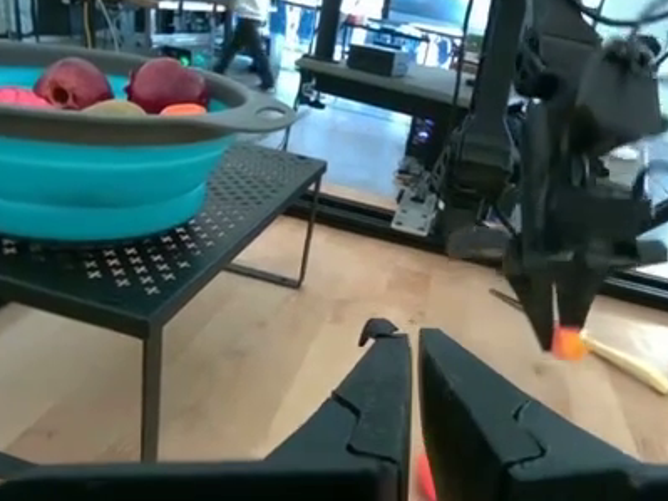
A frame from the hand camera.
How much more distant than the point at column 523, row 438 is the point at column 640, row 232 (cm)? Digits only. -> 34.7
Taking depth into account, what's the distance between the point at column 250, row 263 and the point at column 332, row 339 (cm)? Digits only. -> 15.3
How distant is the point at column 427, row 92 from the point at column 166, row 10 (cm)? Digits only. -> 435.7
